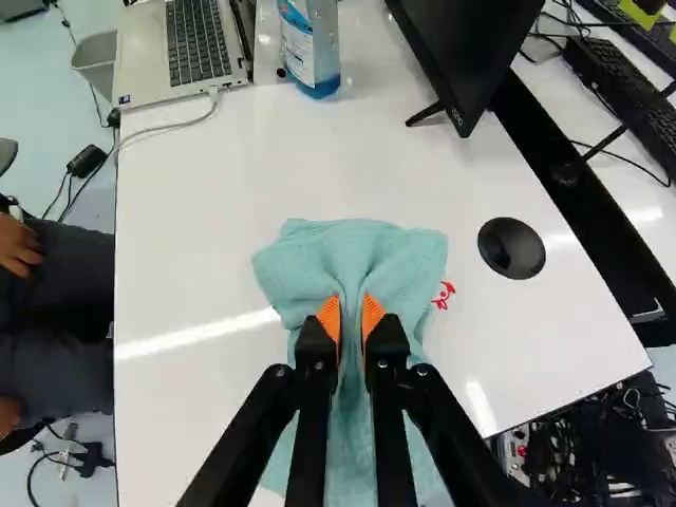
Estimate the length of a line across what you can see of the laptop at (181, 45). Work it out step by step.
True size ~ 21.9 cm
Opposite edges: (117, 59), (238, 33)
Size in the image = sqrt((238 - 117)**2 + (59 - 33)**2) = 124 px
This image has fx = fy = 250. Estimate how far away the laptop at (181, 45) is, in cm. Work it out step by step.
Depth = focal length * true size / size in the image = 250 * 21.9 / 124 = 44.2 cm
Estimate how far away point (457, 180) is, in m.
0.371
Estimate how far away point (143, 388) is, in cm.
26.5
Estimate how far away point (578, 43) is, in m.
0.439
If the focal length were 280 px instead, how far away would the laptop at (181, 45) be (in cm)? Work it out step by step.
Depth = focal length * true size / size in the image = 280 * 21.9 / 124 = 49.5 cm
